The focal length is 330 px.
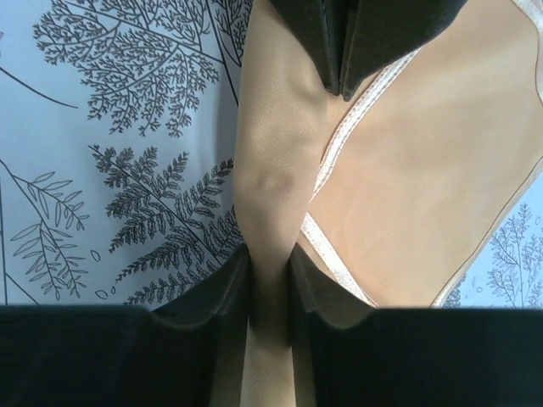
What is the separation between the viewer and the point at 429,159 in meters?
0.186

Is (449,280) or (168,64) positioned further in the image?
(449,280)

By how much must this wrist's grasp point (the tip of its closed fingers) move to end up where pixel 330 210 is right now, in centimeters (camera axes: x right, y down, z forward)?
(3.0, -1.7, 1.7)

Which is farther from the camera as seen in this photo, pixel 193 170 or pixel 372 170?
pixel 372 170

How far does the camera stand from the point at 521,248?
10.08 inches

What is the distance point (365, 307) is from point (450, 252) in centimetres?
16.9

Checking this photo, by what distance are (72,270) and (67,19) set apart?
8.6 cm

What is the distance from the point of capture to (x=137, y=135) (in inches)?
4.78

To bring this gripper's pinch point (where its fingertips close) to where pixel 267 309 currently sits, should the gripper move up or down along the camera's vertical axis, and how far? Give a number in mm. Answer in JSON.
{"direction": "down", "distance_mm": 22}

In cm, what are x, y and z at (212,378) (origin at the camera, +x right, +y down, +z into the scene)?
(-1.1, 3.1, 6.0)

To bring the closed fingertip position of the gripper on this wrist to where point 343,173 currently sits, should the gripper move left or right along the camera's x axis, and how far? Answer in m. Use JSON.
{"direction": "right", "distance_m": 0.036}

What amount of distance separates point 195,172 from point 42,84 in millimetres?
57

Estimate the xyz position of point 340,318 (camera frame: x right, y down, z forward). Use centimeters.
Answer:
(1.4, 2.3, 7.0)

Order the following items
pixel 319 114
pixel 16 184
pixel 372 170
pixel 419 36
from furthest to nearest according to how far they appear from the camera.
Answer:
pixel 372 170, pixel 319 114, pixel 16 184, pixel 419 36

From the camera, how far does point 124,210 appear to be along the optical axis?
0.127 metres

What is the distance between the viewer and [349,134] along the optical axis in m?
0.157

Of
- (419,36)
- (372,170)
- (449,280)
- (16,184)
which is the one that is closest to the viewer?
(419,36)

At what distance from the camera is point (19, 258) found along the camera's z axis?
4.58 inches

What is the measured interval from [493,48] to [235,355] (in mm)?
208

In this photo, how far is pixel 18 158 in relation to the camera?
108 mm

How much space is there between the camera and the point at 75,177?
117 millimetres

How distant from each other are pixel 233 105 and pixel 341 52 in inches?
1.81

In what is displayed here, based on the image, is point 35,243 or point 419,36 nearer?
point 419,36

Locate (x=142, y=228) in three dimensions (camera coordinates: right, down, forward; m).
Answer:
(-0.051, 0.008, 0.131)

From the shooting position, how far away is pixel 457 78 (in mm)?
179

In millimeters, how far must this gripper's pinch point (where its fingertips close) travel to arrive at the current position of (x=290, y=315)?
33

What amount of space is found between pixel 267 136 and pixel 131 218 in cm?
6.1
